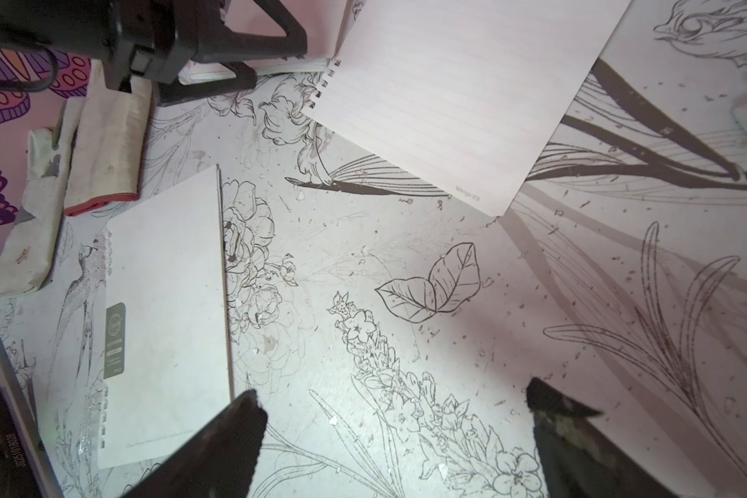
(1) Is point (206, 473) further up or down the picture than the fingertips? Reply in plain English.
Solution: In the picture, point (206, 473) appears further down.
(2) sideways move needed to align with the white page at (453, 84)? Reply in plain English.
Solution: 0.037 metres right to line up with the white page at (453, 84).
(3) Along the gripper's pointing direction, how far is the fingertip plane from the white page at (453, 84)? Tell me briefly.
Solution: 0.151 metres more.
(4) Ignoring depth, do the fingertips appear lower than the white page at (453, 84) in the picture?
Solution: Yes.
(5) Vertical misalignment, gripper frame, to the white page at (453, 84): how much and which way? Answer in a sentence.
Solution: Offset is 0.094 metres up.
